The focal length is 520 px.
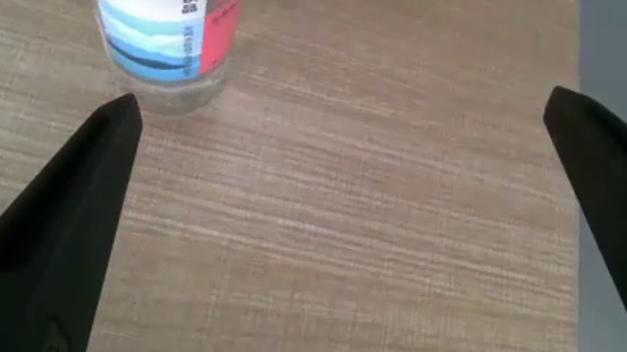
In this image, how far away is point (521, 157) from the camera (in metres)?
0.309

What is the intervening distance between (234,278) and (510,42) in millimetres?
223

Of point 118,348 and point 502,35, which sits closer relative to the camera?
point 118,348

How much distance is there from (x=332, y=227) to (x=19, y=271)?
0.203 meters

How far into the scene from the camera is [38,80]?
0.247 meters

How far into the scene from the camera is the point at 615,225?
98 millimetres

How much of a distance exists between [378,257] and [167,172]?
4.56 inches

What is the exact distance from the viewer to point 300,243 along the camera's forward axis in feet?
0.867

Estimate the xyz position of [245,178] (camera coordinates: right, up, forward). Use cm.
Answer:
(-3.5, -0.1, 26.4)

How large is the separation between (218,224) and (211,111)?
59 millimetres

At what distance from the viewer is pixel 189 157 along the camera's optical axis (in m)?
0.259

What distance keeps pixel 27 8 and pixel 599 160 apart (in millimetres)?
264

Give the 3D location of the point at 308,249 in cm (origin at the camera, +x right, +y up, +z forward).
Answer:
(-0.3, -3.6, 26.4)

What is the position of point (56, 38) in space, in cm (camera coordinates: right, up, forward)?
(-13.0, 7.0, 25.4)

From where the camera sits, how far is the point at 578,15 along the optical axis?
345 mm

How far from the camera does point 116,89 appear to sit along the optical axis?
256 mm

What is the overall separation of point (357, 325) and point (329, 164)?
0.083 m

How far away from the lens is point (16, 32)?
0.816ft

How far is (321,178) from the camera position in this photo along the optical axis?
27.4 cm
